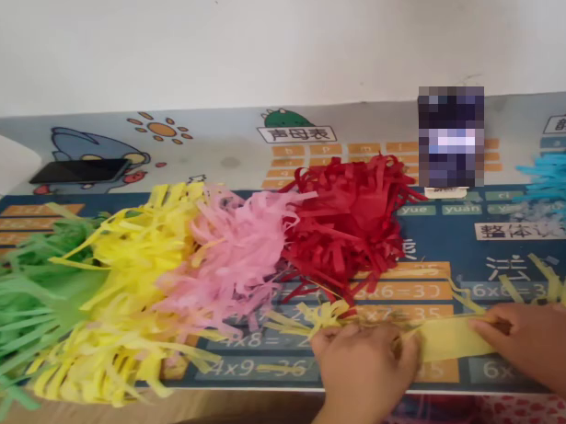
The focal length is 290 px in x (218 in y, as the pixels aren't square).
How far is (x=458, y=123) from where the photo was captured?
0.340 m

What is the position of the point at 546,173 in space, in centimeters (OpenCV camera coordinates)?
(39.3, -9.3, 35.4)

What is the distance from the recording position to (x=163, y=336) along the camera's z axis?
1.314ft

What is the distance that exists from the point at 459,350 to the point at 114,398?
381 mm

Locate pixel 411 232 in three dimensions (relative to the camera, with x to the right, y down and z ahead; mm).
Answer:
(175, 35, 393)

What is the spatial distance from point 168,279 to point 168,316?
0.060 meters

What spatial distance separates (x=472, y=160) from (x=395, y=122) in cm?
15.9

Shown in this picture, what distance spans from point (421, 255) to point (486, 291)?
0.106 metres

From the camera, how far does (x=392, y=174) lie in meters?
0.447

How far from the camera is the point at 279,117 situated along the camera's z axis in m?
0.547

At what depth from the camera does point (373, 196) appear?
1.494 ft

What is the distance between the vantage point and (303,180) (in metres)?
0.518

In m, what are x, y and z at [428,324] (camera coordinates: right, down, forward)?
(0.155, 0.170, 0.286)

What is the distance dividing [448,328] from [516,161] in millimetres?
388

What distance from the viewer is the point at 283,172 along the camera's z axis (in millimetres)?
588

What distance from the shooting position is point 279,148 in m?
0.621

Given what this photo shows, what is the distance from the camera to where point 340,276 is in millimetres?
352
